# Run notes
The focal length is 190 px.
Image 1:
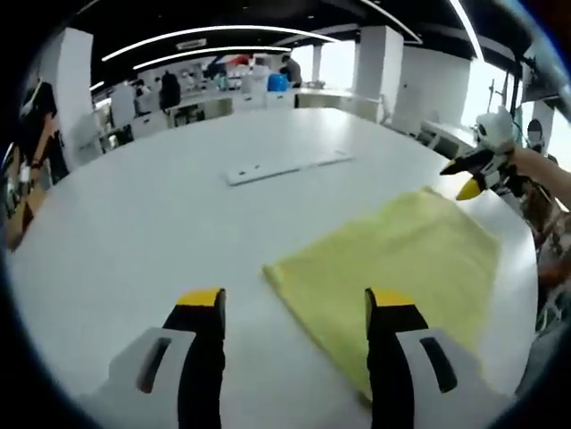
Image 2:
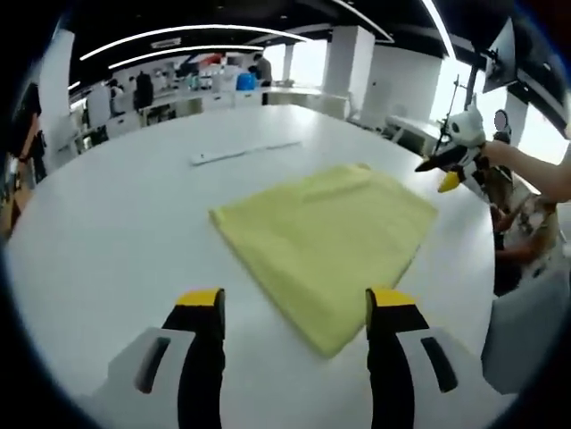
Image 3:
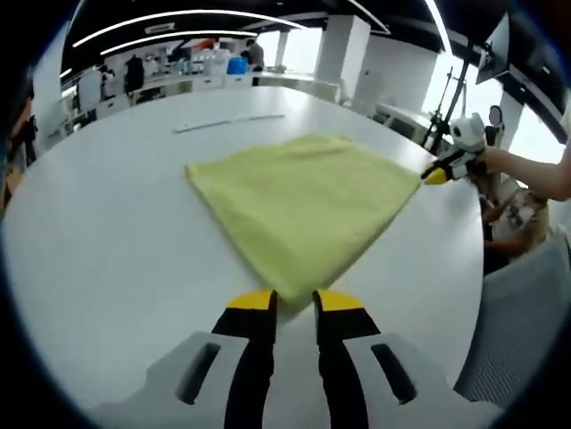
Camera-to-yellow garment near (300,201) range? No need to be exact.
211 mm.

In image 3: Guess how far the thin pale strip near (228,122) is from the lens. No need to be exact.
It's roughly 393 mm from the lens.

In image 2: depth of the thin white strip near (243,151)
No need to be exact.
I'd estimate 418 mm.

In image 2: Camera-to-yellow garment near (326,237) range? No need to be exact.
Roughly 230 mm.

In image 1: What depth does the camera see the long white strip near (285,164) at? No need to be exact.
370 mm or so.

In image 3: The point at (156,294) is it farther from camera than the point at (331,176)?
No

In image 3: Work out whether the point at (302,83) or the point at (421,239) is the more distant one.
I think the point at (302,83).

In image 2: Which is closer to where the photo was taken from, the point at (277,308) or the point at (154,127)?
Pretty sure it's the point at (277,308).

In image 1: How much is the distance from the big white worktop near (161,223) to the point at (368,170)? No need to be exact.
That's roughly 399 mm.

